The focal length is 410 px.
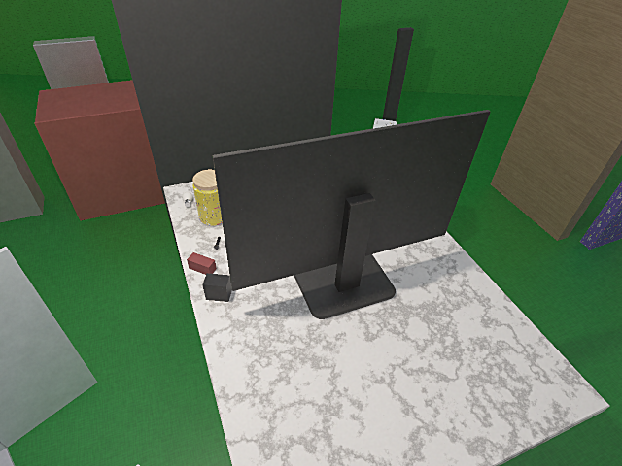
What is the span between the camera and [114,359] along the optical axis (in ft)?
5.464

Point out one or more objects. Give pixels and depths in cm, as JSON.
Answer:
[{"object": "monitor", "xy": [334, 204], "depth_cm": 81.3}, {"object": "block", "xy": [217, 287], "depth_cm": 92.5}, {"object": "jar", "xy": [207, 197], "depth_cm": 107.1}]

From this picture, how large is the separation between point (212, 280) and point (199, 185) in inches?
10.53

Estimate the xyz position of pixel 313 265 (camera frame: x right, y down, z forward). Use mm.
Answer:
(5, 73, 918)

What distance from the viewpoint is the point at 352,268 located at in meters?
0.935

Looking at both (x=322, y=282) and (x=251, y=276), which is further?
(x=322, y=282)

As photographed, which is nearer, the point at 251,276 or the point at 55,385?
the point at 251,276

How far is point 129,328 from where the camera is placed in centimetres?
177.4

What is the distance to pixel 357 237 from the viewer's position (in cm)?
86.6

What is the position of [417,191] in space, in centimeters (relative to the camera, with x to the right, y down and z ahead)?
(23.0, -8.9, 88.1)

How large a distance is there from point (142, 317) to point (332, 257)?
4.073 ft

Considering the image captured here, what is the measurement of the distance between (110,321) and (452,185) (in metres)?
1.572

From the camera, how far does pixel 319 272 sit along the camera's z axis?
1024mm

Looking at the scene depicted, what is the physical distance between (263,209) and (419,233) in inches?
16.67

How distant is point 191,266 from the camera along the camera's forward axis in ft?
3.335

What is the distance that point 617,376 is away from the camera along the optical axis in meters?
1.703

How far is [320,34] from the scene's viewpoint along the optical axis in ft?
4.857

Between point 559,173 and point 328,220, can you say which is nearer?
point 328,220
